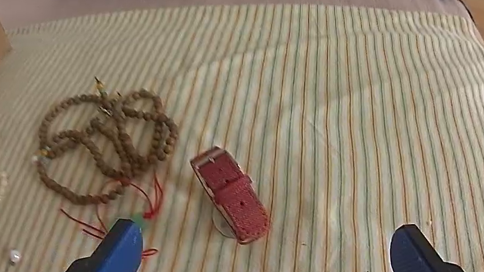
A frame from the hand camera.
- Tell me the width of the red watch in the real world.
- 22 mm
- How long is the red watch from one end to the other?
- 55 mm
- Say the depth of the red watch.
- 173 mm
